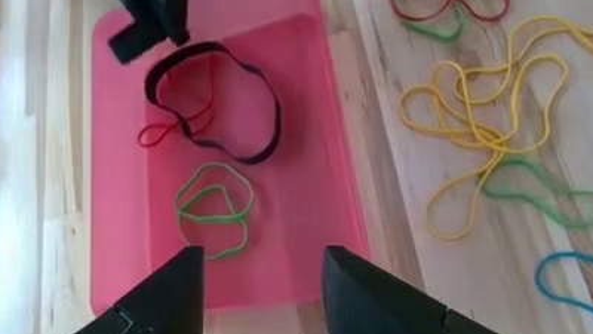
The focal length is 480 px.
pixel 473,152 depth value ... 0.351 m
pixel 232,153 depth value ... 0.394 m
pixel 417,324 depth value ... 0.072 m
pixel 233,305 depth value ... 0.350 m
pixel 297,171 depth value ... 0.375 m
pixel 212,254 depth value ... 0.367 m
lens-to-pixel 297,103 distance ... 0.396 m
